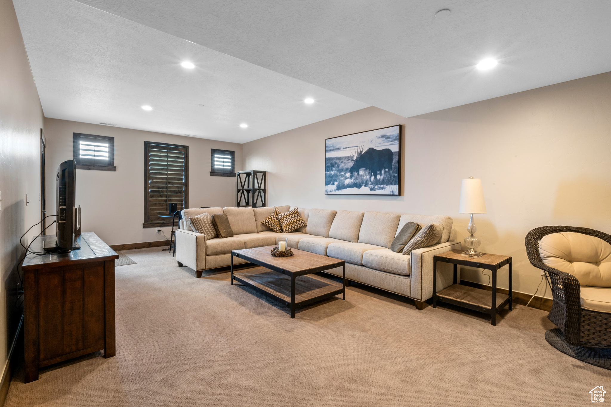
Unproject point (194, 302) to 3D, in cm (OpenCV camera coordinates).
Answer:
(-119, 107, 318)

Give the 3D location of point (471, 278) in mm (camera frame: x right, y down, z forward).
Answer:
(2006, 907, 3566)

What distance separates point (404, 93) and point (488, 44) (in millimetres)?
1008

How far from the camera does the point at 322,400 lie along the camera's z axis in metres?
1.68

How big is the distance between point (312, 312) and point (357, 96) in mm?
2339

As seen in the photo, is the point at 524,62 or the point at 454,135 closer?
the point at 524,62

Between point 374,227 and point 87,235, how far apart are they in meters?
3.46

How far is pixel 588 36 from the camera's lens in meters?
2.06

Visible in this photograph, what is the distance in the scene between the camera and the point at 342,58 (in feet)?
7.89

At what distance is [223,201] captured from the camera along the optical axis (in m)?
7.46

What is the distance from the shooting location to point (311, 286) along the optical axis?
11.0 ft

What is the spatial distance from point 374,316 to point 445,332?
0.62 m

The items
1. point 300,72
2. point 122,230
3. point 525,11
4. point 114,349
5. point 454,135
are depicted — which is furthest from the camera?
point 122,230

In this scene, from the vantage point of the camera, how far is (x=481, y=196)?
308 cm

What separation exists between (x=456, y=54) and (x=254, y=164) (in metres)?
5.58

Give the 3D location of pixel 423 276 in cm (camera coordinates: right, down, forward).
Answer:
(120, 75, 301)

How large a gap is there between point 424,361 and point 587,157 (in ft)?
8.17

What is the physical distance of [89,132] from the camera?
5621 millimetres

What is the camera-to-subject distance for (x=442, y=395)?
1.73 meters

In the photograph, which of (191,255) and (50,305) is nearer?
(50,305)

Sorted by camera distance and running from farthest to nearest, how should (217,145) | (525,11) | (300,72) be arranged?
(217,145) > (300,72) > (525,11)

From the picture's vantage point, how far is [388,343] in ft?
7.66
